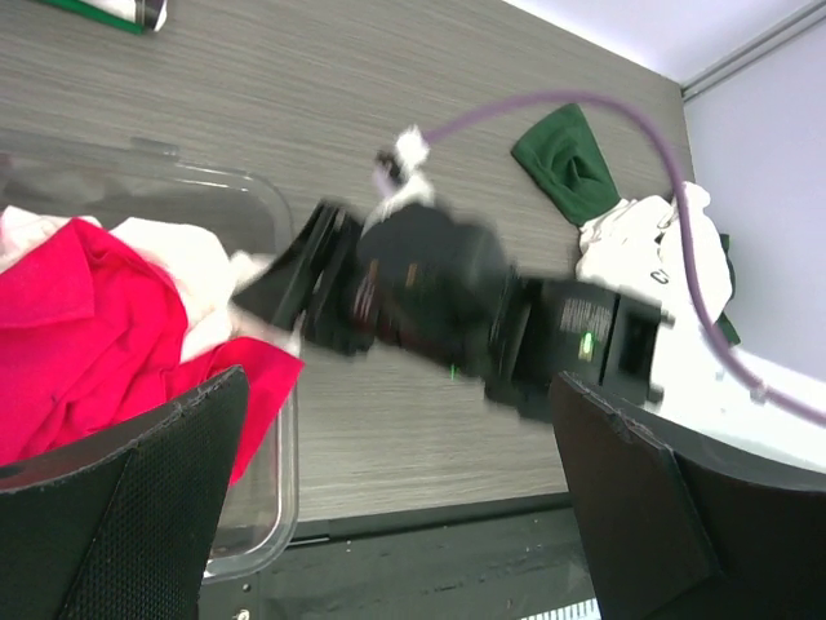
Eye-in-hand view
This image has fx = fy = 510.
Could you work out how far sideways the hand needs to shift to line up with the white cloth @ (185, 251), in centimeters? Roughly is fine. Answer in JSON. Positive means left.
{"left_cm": 18}
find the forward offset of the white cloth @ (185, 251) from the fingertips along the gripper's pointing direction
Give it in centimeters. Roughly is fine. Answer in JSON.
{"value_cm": 22}
